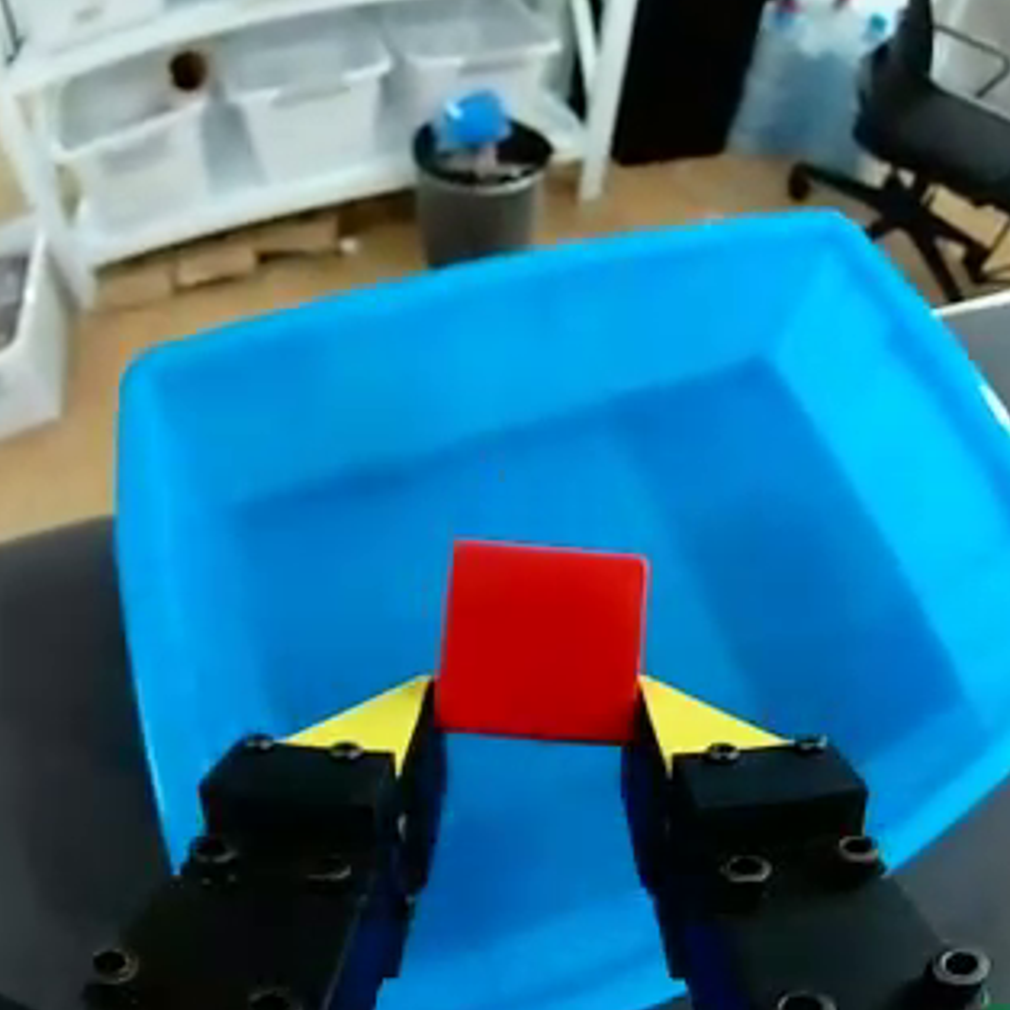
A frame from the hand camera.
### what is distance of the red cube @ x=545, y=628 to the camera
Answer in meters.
Approx. 0.114m.

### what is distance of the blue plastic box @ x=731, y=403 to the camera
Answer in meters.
Approx. 0.245m.

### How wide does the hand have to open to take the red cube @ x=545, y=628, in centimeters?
Approx. 3.5cm.

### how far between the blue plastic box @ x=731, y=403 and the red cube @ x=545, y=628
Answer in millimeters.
Approx. 155mm.

